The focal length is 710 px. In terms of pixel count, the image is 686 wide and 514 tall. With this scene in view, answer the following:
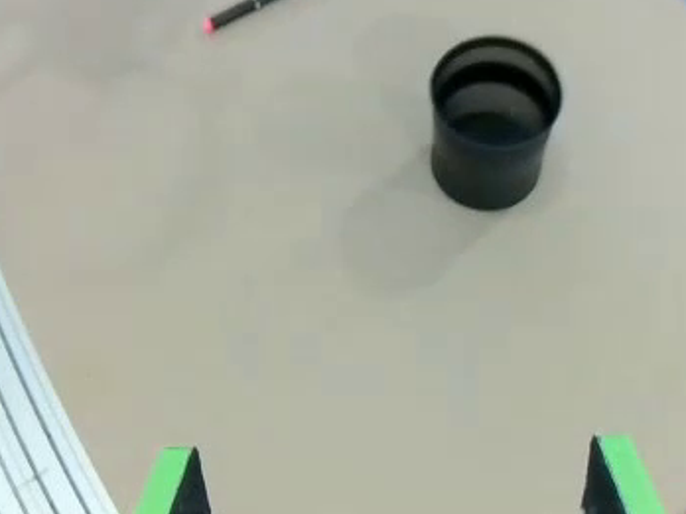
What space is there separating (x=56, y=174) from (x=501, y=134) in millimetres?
355

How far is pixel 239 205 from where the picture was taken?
1.733 feet

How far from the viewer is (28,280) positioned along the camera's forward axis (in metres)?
0.530

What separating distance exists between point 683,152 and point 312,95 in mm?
291

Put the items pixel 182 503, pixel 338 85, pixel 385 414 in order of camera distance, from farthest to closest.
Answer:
pixel 338 85
pixel 385 414
pixel 182 503

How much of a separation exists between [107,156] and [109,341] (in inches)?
6.01

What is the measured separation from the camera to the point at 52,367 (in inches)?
19.88

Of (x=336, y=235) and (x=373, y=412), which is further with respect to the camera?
(x=336, y=235)

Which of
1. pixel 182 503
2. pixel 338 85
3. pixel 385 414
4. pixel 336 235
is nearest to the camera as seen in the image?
pixel 182 503

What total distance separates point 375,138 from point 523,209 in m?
0.122

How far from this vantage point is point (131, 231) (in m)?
0.532

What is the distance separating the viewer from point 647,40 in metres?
0.533

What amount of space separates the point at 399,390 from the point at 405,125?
199 millimetres

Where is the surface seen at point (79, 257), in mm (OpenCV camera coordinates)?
(-205, 0, 531)

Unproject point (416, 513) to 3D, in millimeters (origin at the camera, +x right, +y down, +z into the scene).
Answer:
(47, 168, 445)

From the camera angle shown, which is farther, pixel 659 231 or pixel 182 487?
pixel 659 231

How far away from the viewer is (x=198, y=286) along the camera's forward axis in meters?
0.512

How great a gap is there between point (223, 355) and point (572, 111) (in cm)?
31.7

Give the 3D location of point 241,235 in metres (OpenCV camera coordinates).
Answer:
(-0.074, -0.016, 0.520)

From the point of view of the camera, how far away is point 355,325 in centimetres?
48.9

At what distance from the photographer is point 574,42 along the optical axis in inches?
21.23

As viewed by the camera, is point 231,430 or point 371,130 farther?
point 371,130

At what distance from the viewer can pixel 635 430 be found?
1.453 feet
